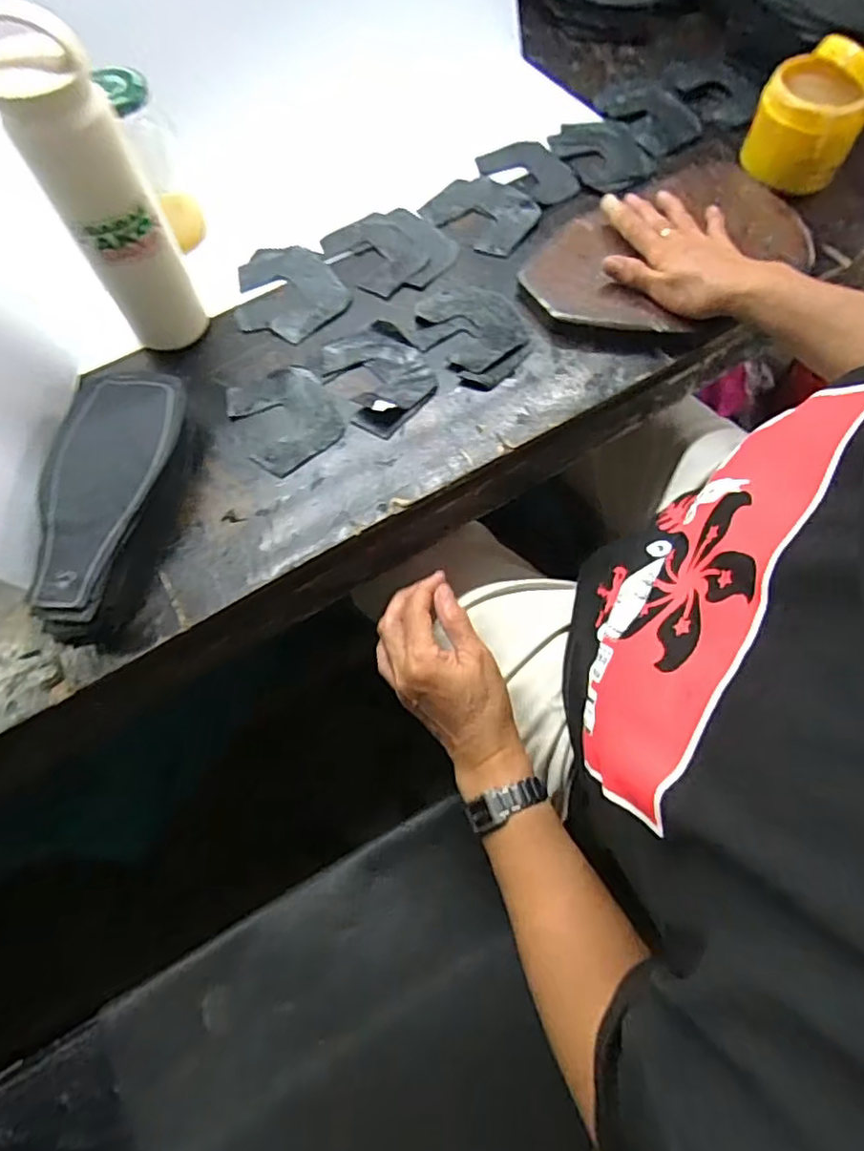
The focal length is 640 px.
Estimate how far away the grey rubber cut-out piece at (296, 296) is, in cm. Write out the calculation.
Endpoints: (241, 292), (350, 292)
Physical size ≈ 10.1 cm
Size in pixels = 350 - 241 = 109 px
Depth = focal length · physical size / size in pixels = 640 · 10.1 / 109 = 59.3 cm
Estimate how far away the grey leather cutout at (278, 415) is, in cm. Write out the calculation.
Endpoints: (266, 375), (310, 461)
Physical size ≈ 8.0 cm
Size in pixels = √((310 - 266)² + (461 - 375)²) = 97 px
Depth = focal length · physical size / size in pixels = 640 · 8.0 / 97 = 52.8 cm
